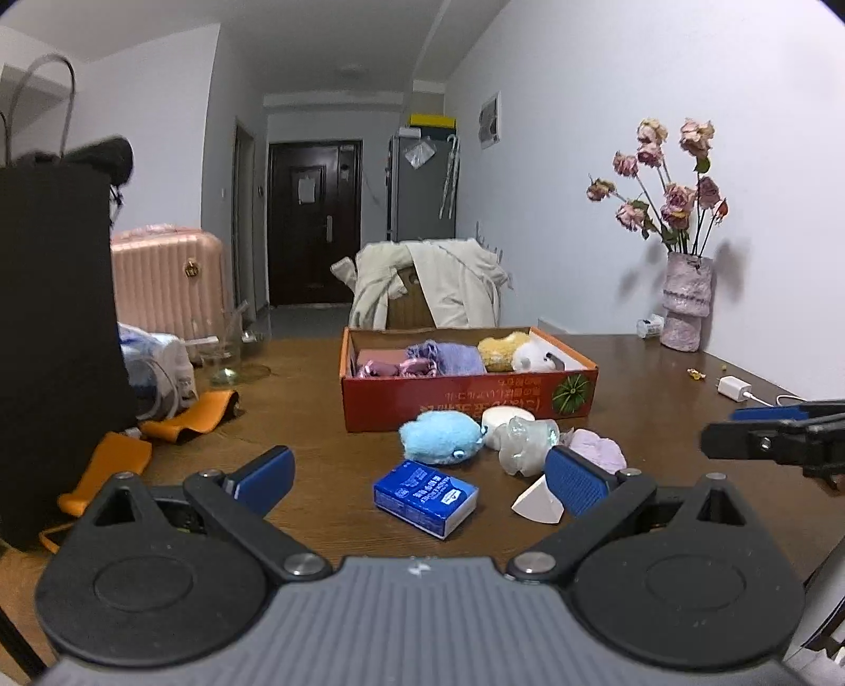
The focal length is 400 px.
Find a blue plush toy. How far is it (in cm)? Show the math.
Location: (441, 436)
Endpoints: (400, 439), (483, 436)
Size in the image = √((483 − 400)² + (439 − 436)²) = 83 px
Actual size ≈ 8.5 cm
Depth = focal length × actual size / size in the image = 400 × 8.5 / 83 = 41.0 cm
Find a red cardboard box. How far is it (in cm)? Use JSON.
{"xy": [469, 390], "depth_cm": 45.9}
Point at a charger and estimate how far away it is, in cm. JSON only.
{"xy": [733, 385], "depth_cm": 53.5}
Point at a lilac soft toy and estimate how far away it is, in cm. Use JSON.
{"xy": [597, 449], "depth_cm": 35.0}
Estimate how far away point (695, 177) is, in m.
0.790
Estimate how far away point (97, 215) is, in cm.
30.2
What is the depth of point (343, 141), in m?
4.294
